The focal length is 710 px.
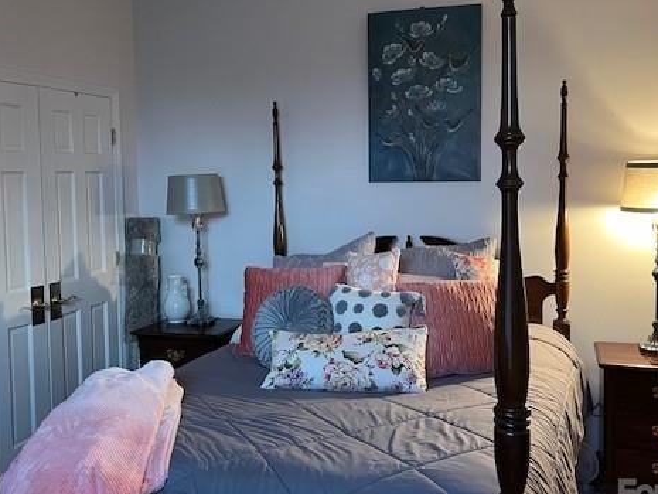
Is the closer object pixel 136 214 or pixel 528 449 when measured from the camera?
pixel 528 449

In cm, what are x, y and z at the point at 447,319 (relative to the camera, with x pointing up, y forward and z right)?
(-27, 265, 44)

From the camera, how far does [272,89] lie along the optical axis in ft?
12.6

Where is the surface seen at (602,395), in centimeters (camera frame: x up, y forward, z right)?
(-64, 313, 118)

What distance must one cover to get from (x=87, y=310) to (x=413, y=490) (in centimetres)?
260

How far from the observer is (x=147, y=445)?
6.06ft

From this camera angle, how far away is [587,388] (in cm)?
333

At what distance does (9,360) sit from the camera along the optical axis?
10.7 feet

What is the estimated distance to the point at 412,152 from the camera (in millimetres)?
3581

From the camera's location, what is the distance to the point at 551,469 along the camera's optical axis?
6.22ft

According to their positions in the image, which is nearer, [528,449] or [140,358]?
[528,449]

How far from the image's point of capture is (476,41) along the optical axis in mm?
3445

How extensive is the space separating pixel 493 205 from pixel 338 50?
3.73 ft

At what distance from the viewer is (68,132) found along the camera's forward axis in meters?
3.62

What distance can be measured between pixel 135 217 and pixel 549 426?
9.01 feet

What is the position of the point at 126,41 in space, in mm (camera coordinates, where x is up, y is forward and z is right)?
(1193, 4053, -1176)

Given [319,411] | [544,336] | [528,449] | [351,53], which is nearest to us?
[528,449]

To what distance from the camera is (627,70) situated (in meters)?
3.26

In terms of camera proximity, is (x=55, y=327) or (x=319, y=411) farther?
(x=55, y=327)

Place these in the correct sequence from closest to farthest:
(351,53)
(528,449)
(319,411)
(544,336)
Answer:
(528,449) → (319,411) → (544,336) → (351,53)

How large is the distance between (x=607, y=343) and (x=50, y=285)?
8.88 ft

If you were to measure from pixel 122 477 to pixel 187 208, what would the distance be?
2144 mm

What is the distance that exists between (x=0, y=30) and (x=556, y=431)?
286 centimetres
